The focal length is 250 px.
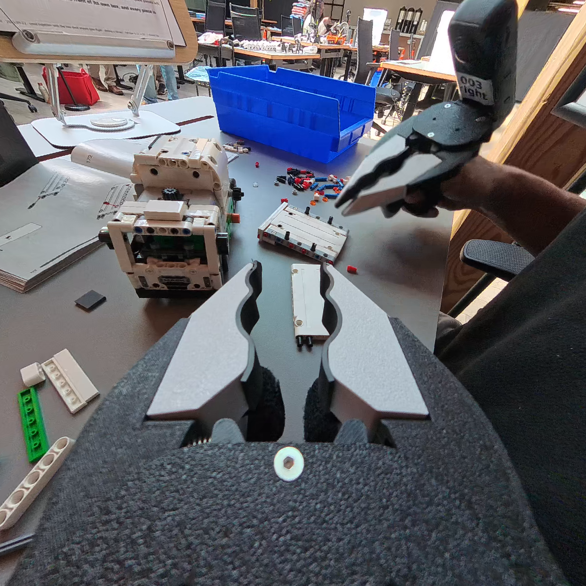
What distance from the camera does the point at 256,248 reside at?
28.3 cm

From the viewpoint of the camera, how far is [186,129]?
0.532m

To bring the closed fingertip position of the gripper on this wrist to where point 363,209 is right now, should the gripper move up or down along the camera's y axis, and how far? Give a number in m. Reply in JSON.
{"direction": "up", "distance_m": 0.073}

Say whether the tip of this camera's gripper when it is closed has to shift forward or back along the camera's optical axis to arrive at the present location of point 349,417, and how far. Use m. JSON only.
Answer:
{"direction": "back", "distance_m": 0.082}

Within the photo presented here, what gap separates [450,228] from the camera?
1.174 ft

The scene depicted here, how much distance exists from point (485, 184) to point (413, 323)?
196 millimetres

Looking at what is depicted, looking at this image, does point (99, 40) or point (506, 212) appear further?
point (99, 40)

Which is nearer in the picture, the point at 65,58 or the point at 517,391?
the point at 517,391

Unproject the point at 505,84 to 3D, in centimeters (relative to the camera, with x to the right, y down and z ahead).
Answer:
(18.6, -18.2, 21.4)

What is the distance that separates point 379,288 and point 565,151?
706 millimetres

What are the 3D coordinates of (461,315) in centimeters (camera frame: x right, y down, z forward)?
(86.1, 11.6, 125.5)

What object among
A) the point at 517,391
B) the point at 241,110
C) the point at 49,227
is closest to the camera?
the point at 517,391

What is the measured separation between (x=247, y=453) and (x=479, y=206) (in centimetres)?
38.1

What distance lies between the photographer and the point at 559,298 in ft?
0.604

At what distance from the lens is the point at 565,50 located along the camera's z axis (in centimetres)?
51.5

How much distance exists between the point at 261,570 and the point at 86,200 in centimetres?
38.1

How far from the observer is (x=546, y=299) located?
194 millimetres

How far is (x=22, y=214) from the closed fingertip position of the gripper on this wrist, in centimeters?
33.2

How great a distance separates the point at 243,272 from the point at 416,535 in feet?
0.349

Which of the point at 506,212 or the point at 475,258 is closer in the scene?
the point at 506,212

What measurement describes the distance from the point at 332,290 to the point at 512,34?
0.250 meters

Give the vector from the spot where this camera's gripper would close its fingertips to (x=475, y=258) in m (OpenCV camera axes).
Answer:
(0.299, -0.042, 0.251)

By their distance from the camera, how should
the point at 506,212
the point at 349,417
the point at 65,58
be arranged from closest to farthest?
1. the point at 349,417
2. the point at 506,212
3. the point at 65,58

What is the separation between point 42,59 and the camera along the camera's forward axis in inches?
12.93

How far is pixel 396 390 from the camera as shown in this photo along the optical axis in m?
0.068

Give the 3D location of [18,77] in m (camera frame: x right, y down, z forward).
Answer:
(-3.364, -2.636, 3.009)

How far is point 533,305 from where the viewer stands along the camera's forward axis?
20.2 centimetres
